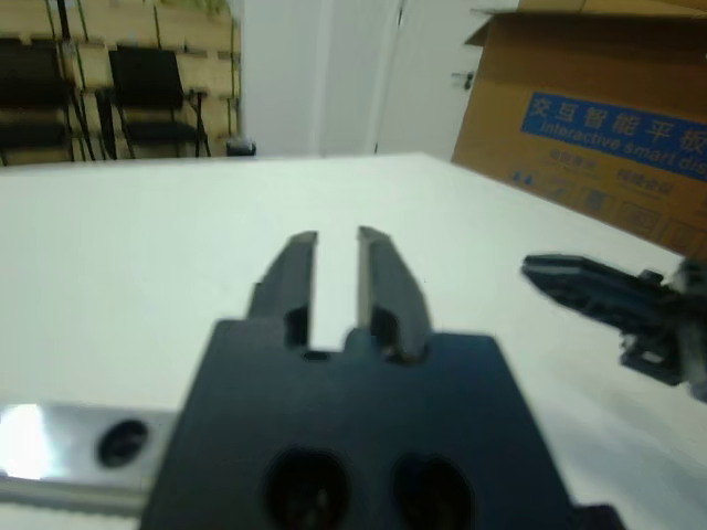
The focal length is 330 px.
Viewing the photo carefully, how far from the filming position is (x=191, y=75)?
244.6 centimetres

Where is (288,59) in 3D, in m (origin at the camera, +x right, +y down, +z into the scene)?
(-0.357, -1.640, 2.569)

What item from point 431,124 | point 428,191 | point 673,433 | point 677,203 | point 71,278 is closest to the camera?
point 673,433

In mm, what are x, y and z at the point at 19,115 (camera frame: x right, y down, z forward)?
(-1848, -890, 1855)

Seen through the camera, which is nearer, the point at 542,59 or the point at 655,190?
the point at 655,190

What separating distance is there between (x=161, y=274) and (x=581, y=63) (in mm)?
2078

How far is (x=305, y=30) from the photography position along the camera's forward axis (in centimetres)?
251.9

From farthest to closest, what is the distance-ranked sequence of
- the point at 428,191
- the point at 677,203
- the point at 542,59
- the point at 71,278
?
the point at 542,59, the point at 677,203, the point at 428,191, the point at 71,278

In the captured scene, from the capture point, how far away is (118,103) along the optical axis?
207.1 centimetres

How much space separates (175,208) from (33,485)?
433mm

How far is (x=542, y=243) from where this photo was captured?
0.494m

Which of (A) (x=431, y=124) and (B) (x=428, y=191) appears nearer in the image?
(B) (x=428, y=191)

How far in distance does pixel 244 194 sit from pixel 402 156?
53.7 cm

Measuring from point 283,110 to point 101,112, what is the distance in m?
1.303

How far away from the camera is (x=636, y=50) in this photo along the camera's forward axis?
4.409ft

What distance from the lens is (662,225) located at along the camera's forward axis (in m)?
1.425

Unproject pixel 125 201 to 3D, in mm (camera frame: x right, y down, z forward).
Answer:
(-274, -86, 427)

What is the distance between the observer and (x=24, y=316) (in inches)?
9.43

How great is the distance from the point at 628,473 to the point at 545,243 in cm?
36.9

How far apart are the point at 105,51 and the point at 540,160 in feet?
9.307

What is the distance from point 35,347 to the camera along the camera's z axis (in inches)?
8.58

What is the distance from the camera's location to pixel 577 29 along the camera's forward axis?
1516mm

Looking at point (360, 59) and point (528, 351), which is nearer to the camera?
point (528, 351)
